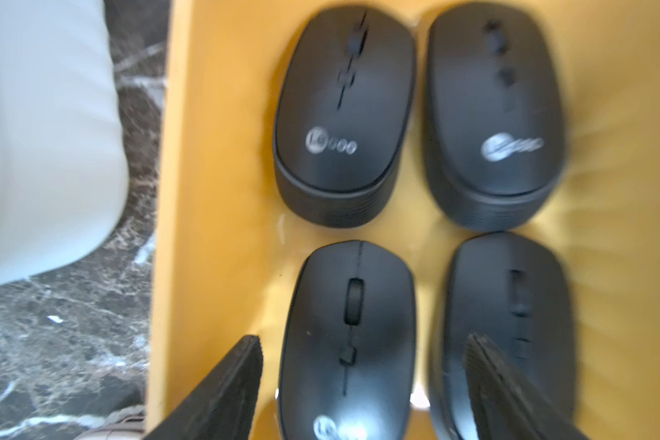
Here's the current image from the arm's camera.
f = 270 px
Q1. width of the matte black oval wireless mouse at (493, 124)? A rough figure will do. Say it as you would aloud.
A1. two inches

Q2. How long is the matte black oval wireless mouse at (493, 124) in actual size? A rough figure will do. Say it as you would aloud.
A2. four inches

